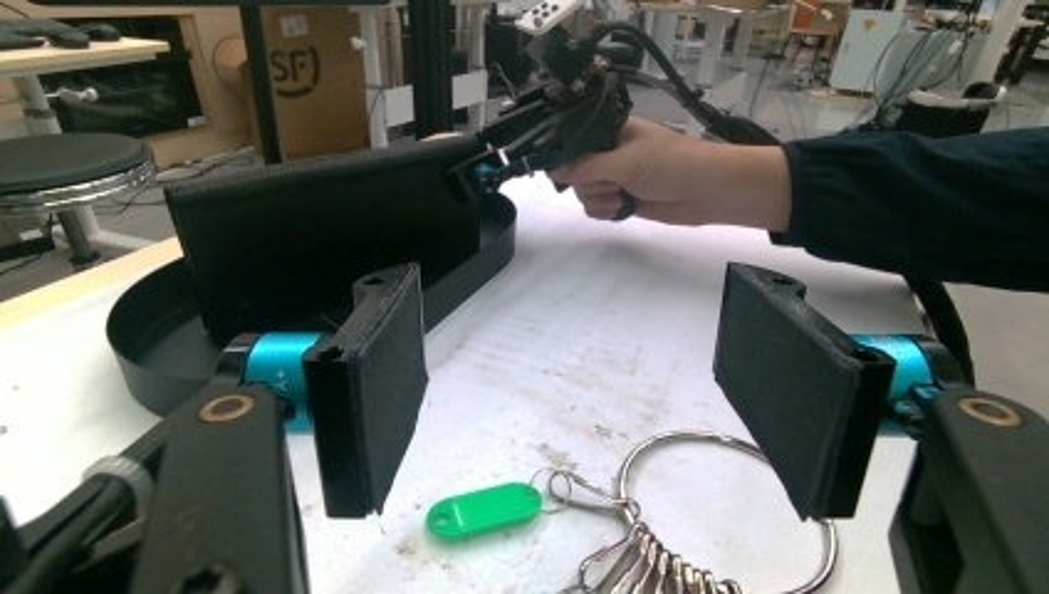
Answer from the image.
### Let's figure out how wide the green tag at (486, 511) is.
16 millimetres

